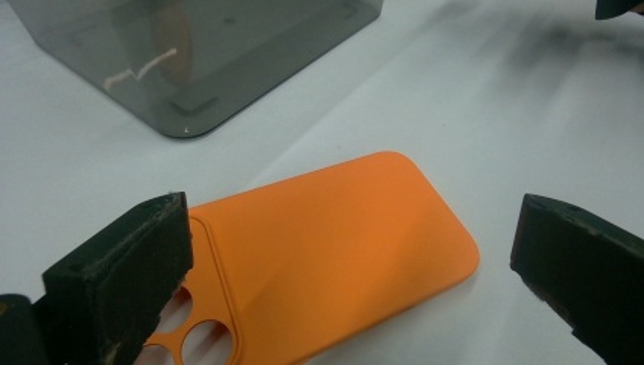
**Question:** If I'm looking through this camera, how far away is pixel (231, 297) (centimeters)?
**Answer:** 12.4

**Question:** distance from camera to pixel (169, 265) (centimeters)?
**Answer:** 7.8

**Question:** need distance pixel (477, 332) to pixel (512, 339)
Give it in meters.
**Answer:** 0.015

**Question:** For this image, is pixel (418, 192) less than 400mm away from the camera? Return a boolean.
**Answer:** True

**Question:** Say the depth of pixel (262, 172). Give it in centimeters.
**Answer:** 17.8

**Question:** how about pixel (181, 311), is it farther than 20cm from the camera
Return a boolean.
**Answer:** False

